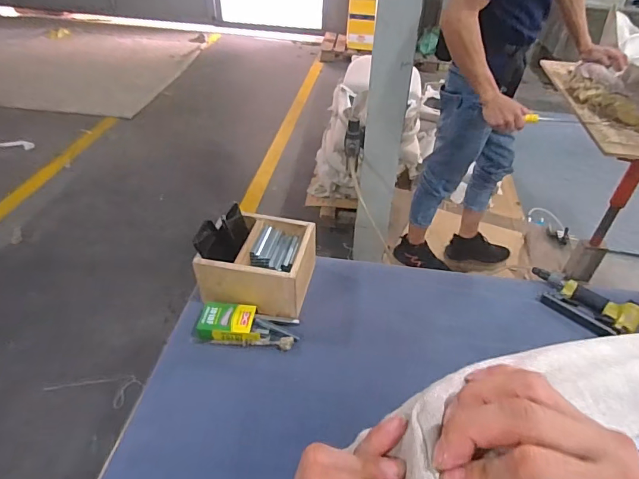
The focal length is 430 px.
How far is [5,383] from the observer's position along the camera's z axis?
1.694 metres

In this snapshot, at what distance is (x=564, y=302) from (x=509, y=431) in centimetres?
91.6

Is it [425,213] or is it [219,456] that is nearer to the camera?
[219,456]

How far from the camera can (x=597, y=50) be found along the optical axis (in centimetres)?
127.1

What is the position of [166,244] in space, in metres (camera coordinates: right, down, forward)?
(-0.792, 0.027, 2.288)

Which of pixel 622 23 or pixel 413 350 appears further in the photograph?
pixel 622 23

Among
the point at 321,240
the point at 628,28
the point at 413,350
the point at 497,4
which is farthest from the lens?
the point at 321,240

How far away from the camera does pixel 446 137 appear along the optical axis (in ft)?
4.548

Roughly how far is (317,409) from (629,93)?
3.899ft

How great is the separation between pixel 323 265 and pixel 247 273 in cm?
22.2

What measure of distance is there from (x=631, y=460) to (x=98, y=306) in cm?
205.4

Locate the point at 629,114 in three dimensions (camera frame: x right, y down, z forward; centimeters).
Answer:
(86.6, -34.9, 114.4)

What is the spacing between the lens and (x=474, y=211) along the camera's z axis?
5.382 ft

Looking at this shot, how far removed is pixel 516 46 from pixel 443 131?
0.328 m

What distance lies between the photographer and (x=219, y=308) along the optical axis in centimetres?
94.3

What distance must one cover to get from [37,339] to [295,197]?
1.418m

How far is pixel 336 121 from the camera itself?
2.387 metres

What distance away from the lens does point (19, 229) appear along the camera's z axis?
2.353 m

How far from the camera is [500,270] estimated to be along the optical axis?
1790mm

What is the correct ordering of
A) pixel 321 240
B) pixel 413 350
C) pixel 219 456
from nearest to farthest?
1. pixel 219 456
2. pixel 413 350
3. pixel 321 240

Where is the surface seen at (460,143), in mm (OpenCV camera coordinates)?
(457, -309, 1356)

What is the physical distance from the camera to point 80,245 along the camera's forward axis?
7.471ft

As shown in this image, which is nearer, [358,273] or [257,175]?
[358,273]
